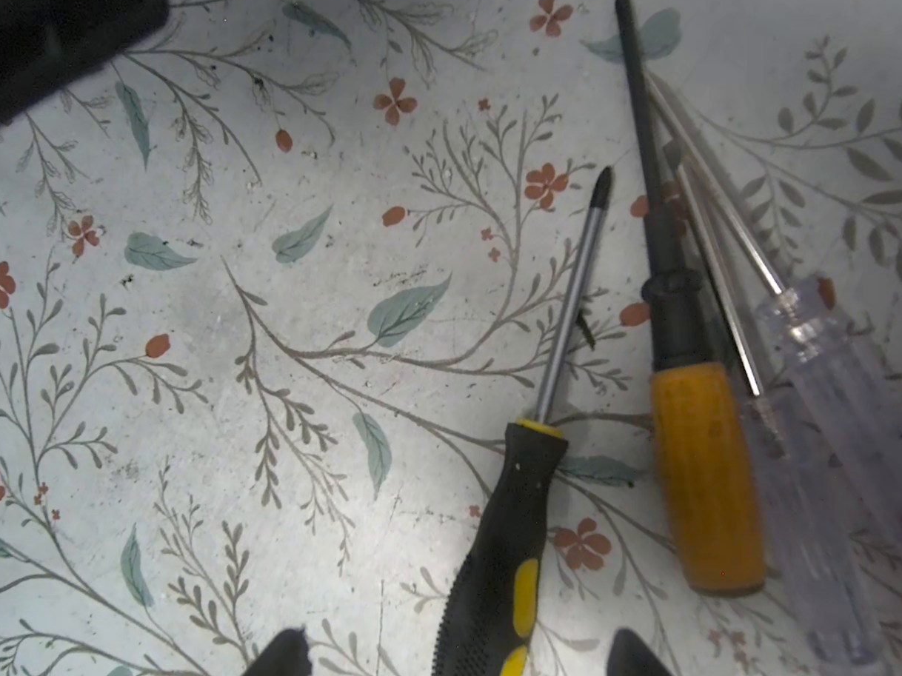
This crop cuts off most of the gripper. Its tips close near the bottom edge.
Does the hand's line of travel pass the orange-handled screwdriver seen at [706, 478] at a distance of 1.5 in or less? (Y/N) Answer: N
Do you need to move left to be aligned with the black-and-yellow screwdriver seen at [503, 557]? (Y/N) Answer: N
how far forward must the claw go to be level with the orange-handled screwdriver seen at [706, 478]
Use inches. Reply in plain English. Answer: For the fingertips to be even with the orange-handled screwdriver seen at [706, 478], the arm must advance 1.5 in.
